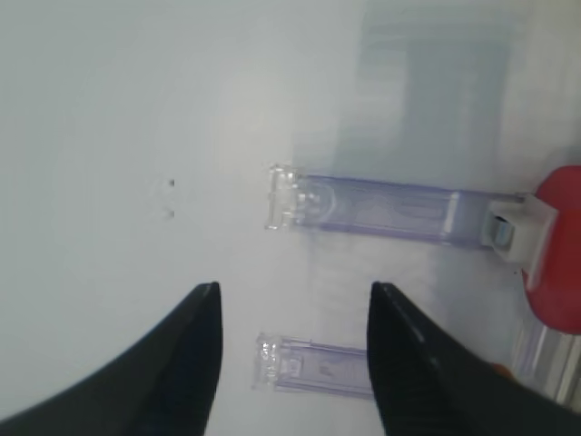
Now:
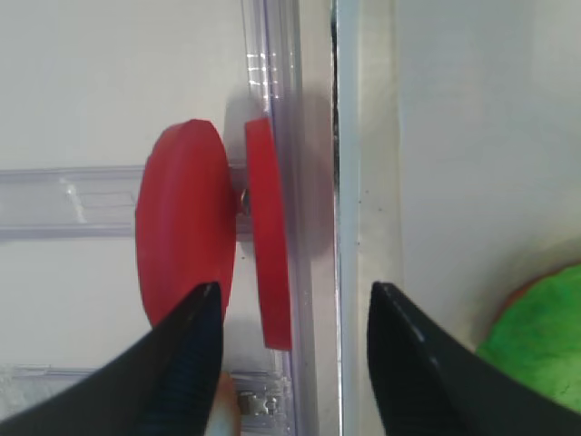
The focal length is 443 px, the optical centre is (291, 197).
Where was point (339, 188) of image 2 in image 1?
out of view
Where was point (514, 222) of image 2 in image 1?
out of view
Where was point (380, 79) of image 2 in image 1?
out of view
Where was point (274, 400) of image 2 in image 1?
hidden
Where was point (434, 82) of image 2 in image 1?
out of view
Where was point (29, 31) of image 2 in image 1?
[407, 74]
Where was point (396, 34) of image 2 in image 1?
out of view
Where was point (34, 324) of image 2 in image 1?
[316, 303]
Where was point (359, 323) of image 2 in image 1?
out of view
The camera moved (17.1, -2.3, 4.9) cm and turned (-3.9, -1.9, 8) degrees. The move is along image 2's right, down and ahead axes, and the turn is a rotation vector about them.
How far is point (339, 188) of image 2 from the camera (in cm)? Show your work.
Same point in image 1: out of view, so can't triangulate
Depth by eye ≈ 19.8 cm
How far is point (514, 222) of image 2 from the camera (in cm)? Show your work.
Same point in image 1: out of view, so can't triangulate
Depth by eye ≈ 19.4 cm
